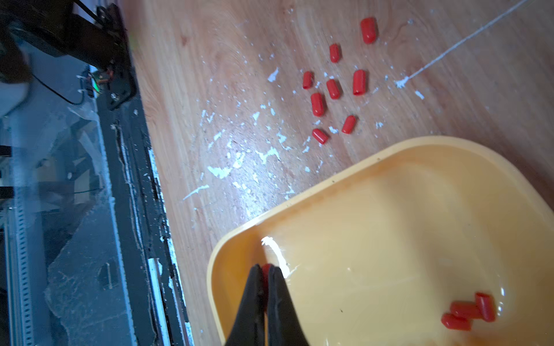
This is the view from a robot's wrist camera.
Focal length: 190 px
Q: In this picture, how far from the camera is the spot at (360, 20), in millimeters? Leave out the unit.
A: 216
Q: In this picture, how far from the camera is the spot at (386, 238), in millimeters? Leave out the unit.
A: 191
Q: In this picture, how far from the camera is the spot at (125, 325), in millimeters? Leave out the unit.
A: 315
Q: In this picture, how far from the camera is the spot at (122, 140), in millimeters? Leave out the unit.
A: 351
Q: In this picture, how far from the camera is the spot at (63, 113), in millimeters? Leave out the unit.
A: 432
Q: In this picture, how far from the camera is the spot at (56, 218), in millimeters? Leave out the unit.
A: 414
